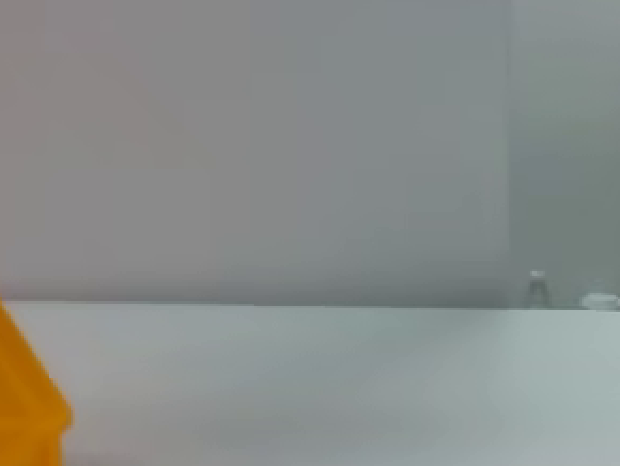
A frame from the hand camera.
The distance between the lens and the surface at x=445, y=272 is 77.1 centimetres.
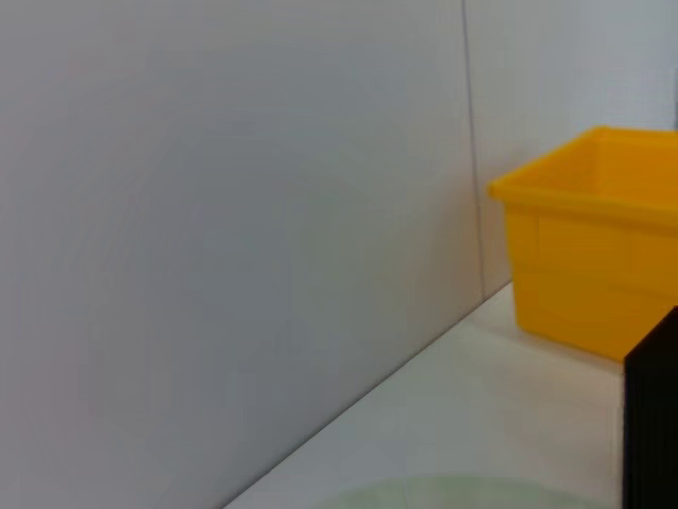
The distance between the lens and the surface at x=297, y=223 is 37.6 centimetres.
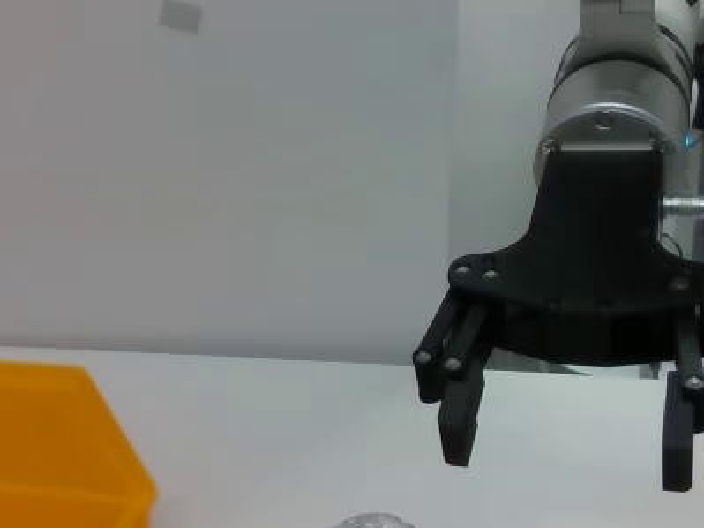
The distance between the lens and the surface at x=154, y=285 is 84.2 centimetres.
